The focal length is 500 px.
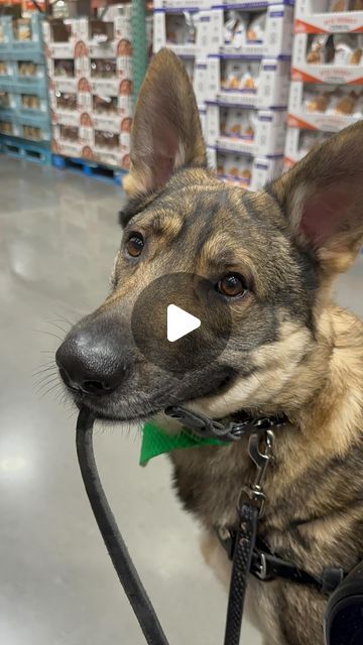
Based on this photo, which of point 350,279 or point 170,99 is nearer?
point 170,99

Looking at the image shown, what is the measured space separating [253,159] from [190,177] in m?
3.18

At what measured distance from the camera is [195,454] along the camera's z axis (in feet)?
3.54

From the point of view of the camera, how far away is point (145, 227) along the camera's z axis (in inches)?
38.7

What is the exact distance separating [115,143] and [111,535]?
4.96 m

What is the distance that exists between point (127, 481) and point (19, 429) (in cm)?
51

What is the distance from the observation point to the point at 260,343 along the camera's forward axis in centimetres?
91

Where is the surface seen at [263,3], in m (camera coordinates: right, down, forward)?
(0.58, -2.27, 3.57)

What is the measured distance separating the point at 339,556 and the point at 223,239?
0.62m

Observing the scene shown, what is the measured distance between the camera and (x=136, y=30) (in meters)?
4.53

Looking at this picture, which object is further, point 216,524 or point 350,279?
point 350,279

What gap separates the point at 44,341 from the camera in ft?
8.35

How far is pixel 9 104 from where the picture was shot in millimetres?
6703

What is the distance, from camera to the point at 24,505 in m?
1.66

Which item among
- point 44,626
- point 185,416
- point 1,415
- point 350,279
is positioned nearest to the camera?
point 185,416

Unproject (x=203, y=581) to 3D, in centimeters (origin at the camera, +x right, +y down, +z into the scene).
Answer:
(6, 75, 145)

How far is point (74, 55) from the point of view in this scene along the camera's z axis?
17.5ft

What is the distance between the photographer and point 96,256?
3.55 meters

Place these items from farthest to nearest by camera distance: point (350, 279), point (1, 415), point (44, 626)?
1. point (350, 279)
2. point (1, 415)
3. point (44, 626)

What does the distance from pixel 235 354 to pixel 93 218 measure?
3.70 meters

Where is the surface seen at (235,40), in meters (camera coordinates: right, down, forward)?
(0.41, -2.16, 3.87)

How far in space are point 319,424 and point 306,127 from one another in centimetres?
321
